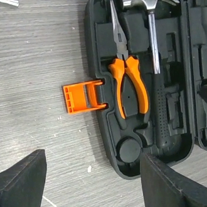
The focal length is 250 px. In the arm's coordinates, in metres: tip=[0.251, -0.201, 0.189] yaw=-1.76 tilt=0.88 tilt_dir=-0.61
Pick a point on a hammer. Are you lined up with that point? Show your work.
Hammer: pixel (154, 32)
Spot straight below the gripper: (32, 128)
Error right in the image ~ 0.153 m
Error up in the image ~ 0.125 m
Image right, in the arm's axes = (cos(yaw), sin(yaw)) = (cos(-1.76), sin(-1.76)) = (-0.188, -0.982)
Image up, in the arm's axes = (-sin(yaw), cos(yaw)) = (0.982, -0.188)
Move = error right * image right + error up * image up = 0.153 * (-0.188, -0.982) + 0.125 * (0.982, -0.188) = (0.094, -0.174) m
New position = tip + move = (0.251, -0.201) + (0.094, -0.174) = (0.345, -0.375) m
Distance to move = sqrt(0.094**2 + (-0.174)**2) = 0.198 m
Lined up (within 0.02 m)? 0.198 >= 0.02, so no
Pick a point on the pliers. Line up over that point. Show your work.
Pliers: pixel (137, 81)
Spot straight below the gripper: (32, 128)
Error right in the image ~ 0.133 m
Error up in the image ~ 0.060 m
Image right, in the arm's axes = (cos(yaw), sin(yaw)) = (cos(-1.76), sin(-1.76)) = (-0.188, -0.982)
Image up, in the arm's axes = (-sin(yaw), cos(yaw)) = (0.982, -0.188)
Move = error right * image right + error up * image up = 0.133 * (-0.188, -0.982) + 0.060 * (0.982, -0.188) = (0.034, -0.142) m
New position = tip + move = (0.251, -0.201) + (0.034, -0.142) = (0.285, -0.343) m
Distance to move = sqrt(0.034**2 + (-0.142)**2) = 0.146 m
Lined up before moving (within 0.02 m)? 0.146 >= 0.02, so no
